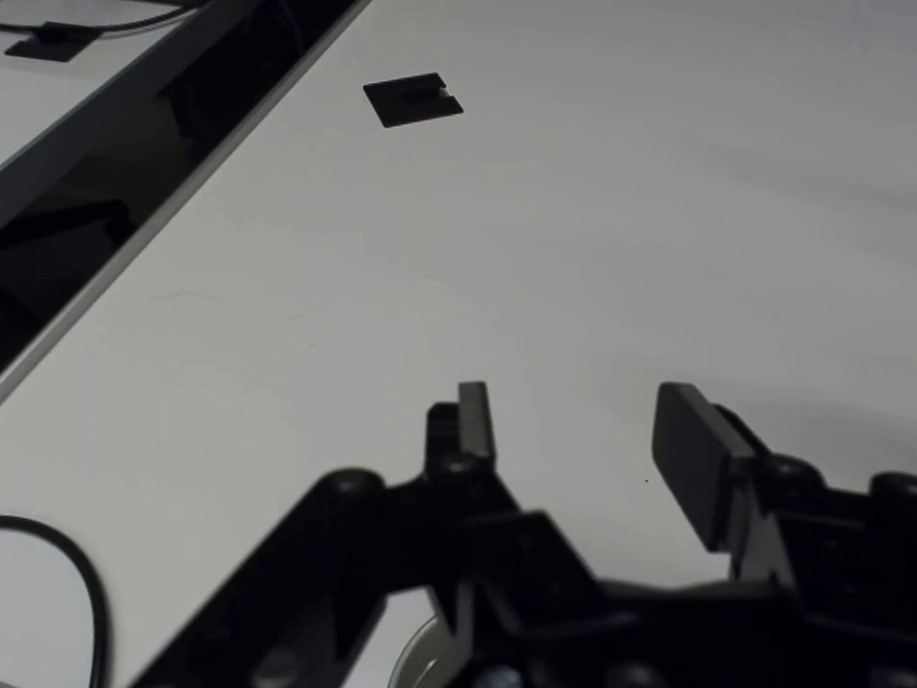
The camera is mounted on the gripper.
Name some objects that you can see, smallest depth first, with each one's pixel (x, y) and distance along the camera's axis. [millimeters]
- black square plate: [406, 100], 676 mm
- black square plate: [53, 41], 691 mm

